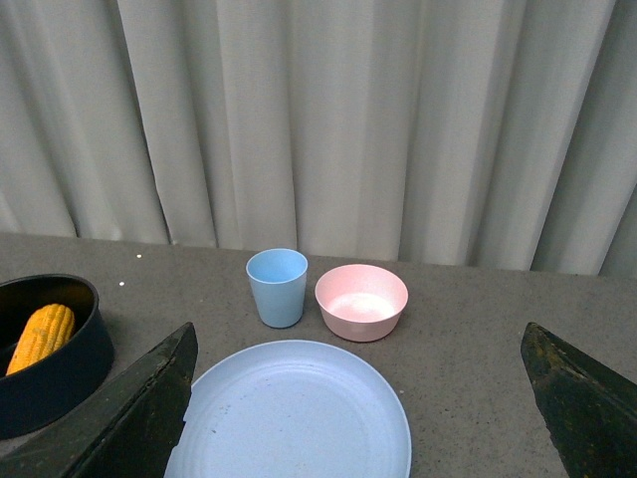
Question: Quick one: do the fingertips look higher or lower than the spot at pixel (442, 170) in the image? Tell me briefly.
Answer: In the image, the fingertips appear lower than the spot at pixel (442, 170).

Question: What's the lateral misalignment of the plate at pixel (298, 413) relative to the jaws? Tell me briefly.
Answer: My estimate is 3.0 centimetres to the left.

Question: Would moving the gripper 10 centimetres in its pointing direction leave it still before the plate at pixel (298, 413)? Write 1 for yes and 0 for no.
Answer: 1

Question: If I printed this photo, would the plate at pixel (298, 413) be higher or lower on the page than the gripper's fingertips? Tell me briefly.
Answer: The plate at pixel (298, 413) is lower in the photo.

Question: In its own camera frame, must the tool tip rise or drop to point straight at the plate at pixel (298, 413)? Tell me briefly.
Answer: Down, toward the plate at pixel (298, 413).

